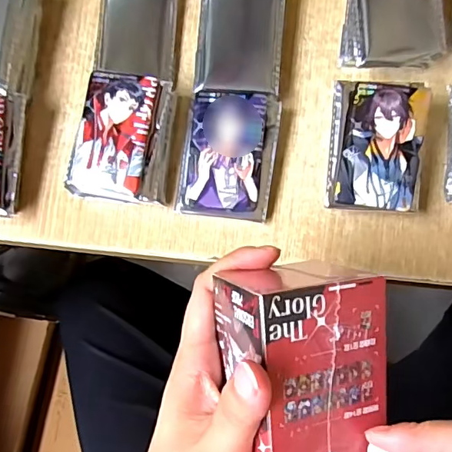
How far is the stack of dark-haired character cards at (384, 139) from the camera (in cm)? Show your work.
Opposite edges: (375, 82), (375, 210)
Real size: about 9.2 cm
Size in the image = 210 - 82 = 128 px
Focal length: about 480 px
Distance from the camera = focal length * real size / size in the image = 480 * 9.2 / 128 = 34.5 cm
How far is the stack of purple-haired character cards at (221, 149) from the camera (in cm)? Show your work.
Opposite edges: (238, 92), (220, 217)
Real size: about 9.3 cm
Size in the image = sqrt((238 - 220)^2 + (217 - 92)^2) = 126 px
Distance from the camera = focal length * real size / size in the image = 480 * 9.3 / 126 = 35.4 cm
